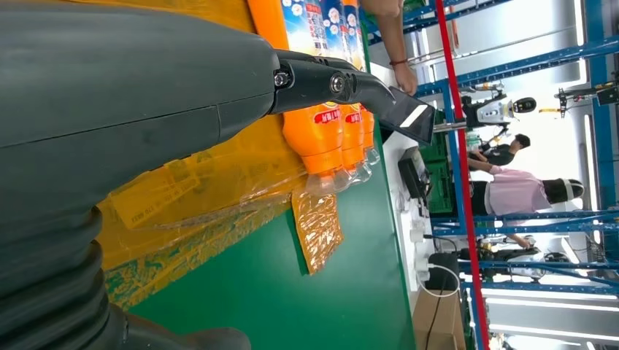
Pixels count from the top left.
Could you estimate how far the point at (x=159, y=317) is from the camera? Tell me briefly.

Relative to the camera, the point at (x=159, y=317) sits at a depth of 24.6 centimetres.

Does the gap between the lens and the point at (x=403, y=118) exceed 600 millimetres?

Yes

